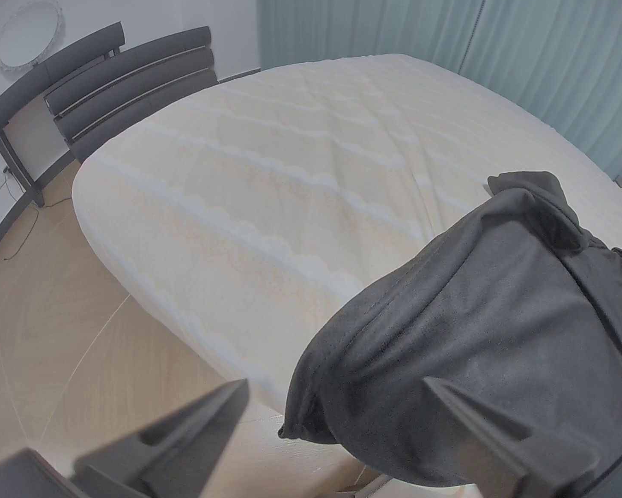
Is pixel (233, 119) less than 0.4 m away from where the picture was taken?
Yes
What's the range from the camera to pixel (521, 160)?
Approx. 0.282 m
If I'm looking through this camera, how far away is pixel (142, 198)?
Approx. 0.185 m
